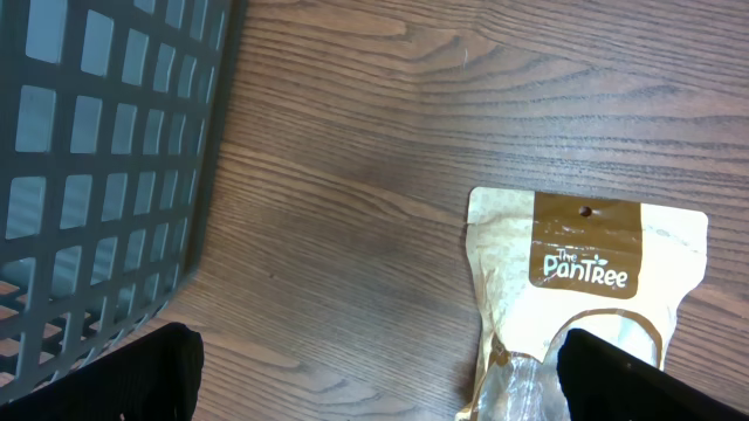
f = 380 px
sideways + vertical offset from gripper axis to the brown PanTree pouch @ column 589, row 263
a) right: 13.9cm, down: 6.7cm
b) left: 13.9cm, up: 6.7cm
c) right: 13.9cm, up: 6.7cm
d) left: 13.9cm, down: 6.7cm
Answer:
a)
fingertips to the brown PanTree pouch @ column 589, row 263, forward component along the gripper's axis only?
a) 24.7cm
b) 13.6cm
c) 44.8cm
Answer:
b)
